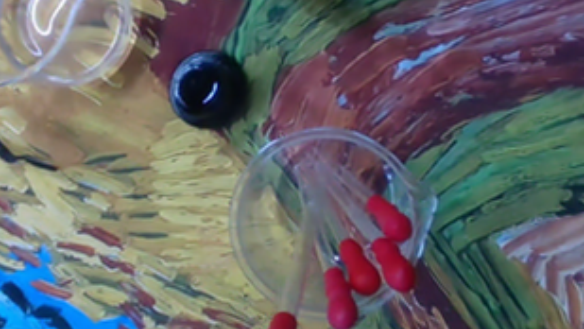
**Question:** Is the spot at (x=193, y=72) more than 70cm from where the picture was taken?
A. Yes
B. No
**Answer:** B. No

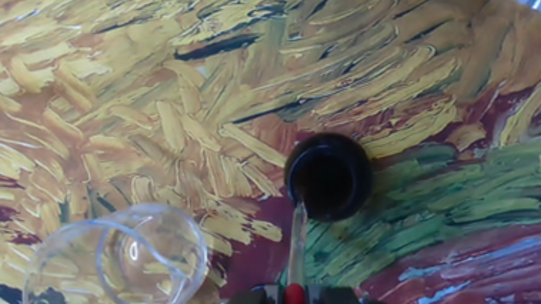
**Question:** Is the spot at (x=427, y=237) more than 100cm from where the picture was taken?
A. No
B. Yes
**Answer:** A. No

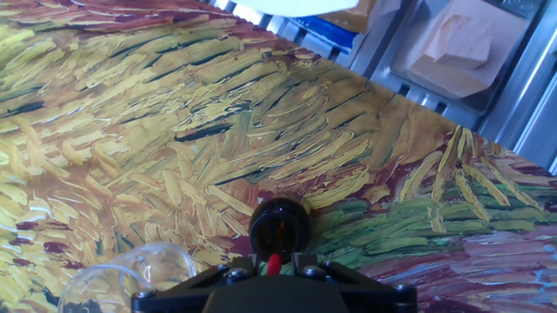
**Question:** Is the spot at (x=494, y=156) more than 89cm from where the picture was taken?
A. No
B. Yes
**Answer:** A. No

